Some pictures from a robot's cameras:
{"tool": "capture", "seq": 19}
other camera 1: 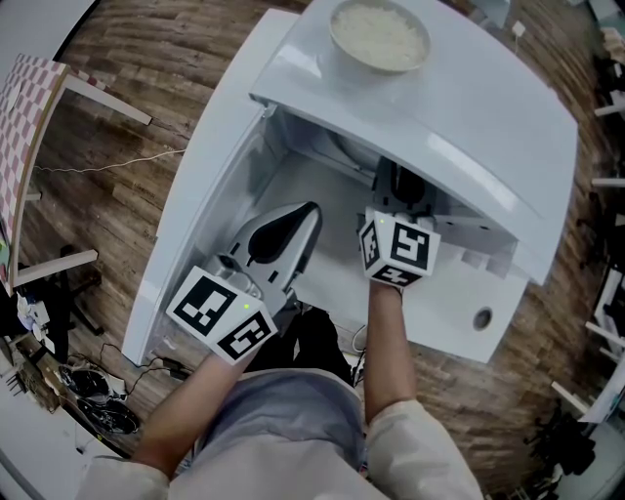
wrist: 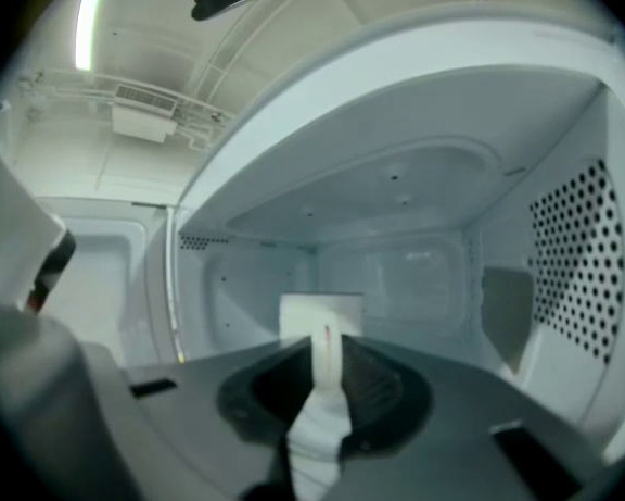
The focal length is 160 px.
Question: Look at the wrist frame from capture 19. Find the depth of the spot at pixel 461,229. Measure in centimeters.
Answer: 19.0

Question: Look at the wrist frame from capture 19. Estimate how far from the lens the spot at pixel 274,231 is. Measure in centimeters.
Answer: 23.5

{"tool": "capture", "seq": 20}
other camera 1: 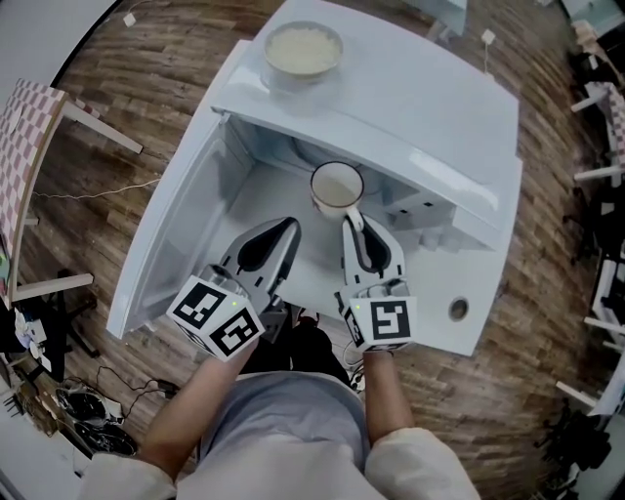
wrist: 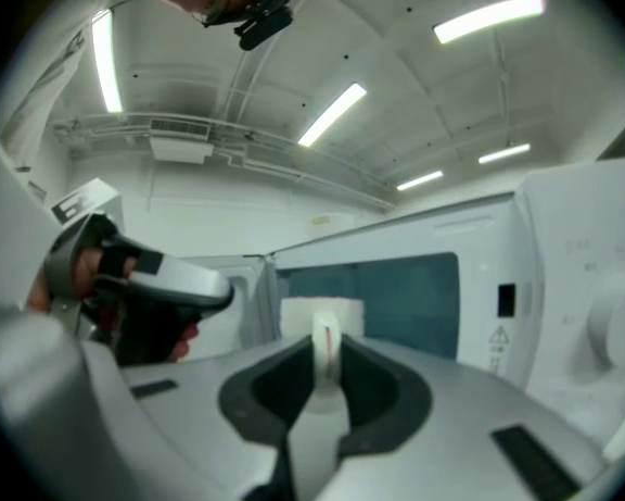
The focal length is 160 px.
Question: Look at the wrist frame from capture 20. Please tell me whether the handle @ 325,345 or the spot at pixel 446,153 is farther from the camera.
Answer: spot at pixel 446,153

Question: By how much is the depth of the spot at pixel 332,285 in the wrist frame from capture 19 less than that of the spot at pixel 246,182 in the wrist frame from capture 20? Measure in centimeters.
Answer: 276.7

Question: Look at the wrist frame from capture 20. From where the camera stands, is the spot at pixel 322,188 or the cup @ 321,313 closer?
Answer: cup @ 321,313

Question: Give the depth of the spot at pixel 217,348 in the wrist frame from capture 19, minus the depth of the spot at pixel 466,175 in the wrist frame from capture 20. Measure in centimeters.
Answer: -311.2

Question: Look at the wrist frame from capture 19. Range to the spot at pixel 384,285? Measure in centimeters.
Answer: 28.1

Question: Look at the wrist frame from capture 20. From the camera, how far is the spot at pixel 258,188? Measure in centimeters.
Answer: 323.5

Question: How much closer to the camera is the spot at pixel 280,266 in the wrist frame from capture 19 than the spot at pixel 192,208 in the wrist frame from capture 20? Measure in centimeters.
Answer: 220.9

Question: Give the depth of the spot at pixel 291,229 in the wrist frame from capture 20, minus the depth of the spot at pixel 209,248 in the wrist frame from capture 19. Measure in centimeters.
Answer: 326.1

